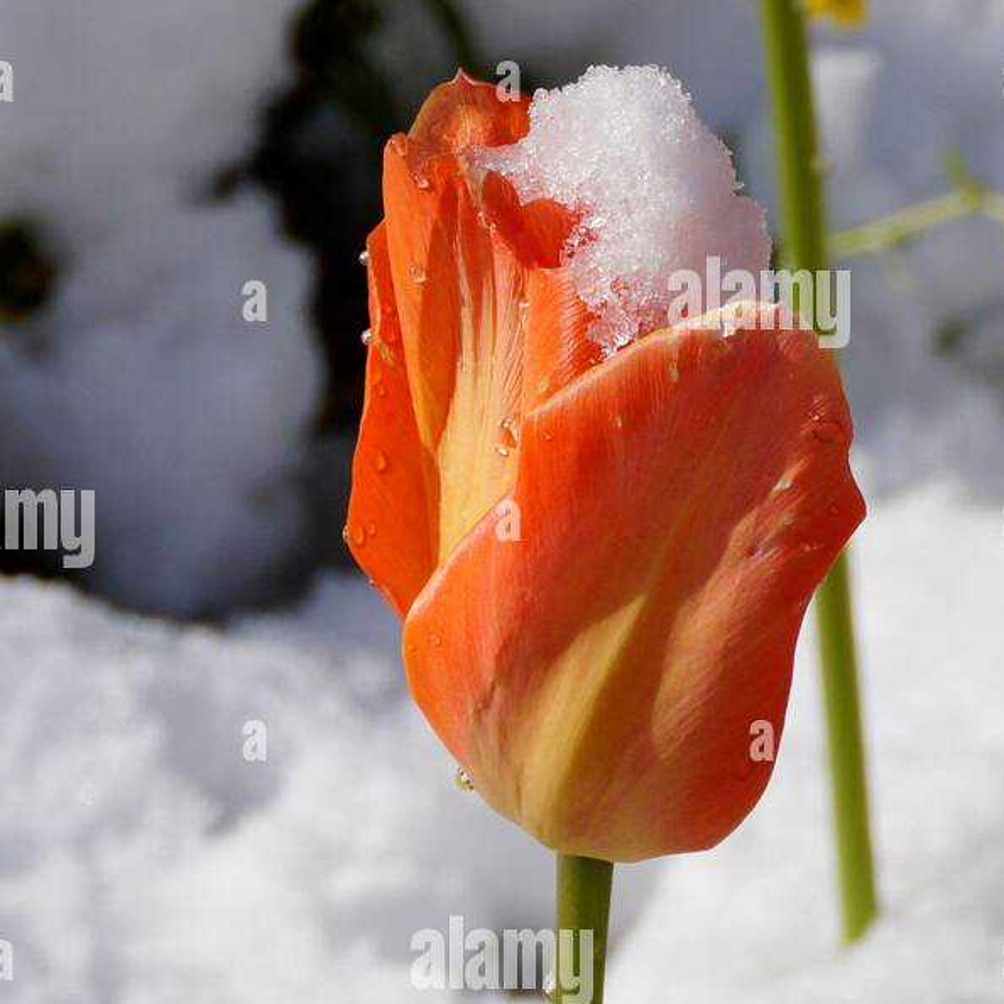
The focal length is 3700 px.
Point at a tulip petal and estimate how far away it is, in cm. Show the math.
Pixel: (641, 592)
Edge pixels: (531, 832), (773, 315)
Size in pixels = sqrt((773 - 531)^2 + (832 - 315)^2) = 571 px
Actual size: about 4.6 cm
Distance = focal length * actual size / size in pixels = 3700 * 4.6 / 571 = 29.8 cm
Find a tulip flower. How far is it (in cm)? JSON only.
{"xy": [589, 521], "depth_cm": 29.4}
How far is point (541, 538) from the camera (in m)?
0.295
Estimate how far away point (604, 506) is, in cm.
29.3
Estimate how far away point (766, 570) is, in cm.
29.4
